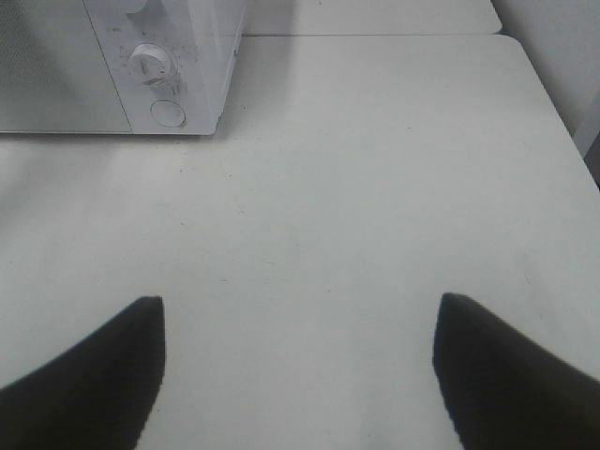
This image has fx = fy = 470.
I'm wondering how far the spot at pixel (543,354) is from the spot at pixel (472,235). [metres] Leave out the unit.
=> 0.371
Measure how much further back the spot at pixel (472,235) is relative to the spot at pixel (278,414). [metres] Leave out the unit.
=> 0.103
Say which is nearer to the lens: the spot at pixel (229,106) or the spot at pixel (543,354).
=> spot at pixel (543,354)
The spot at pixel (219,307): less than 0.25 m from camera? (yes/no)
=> No.
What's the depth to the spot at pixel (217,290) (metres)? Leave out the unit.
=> 0.409
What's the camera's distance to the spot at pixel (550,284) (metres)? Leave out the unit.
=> 0.405
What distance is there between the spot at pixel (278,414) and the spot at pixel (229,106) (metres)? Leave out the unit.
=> 0.377
